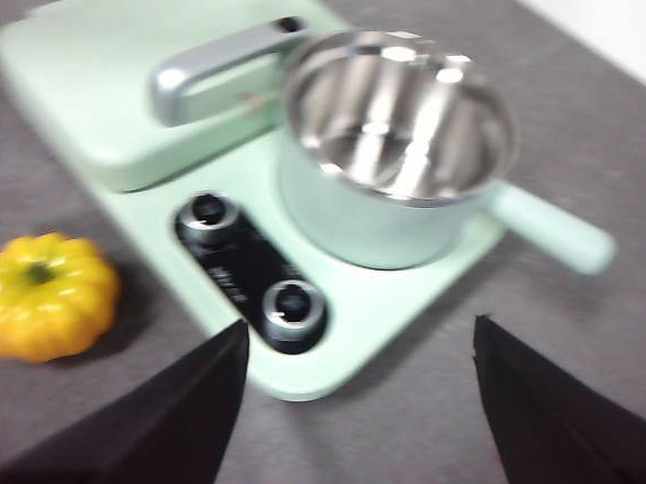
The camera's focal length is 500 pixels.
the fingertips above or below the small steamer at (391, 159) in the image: below
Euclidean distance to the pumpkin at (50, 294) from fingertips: 25.9 centimetres
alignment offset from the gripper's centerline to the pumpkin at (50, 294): left: 18.6 centimetres, down: 8.2 centimetres
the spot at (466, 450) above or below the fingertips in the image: below
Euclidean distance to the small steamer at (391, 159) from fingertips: 27.4 centimetres
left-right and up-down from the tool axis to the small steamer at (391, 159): right: 2.3 centimetres, down: 2.9 centimetres
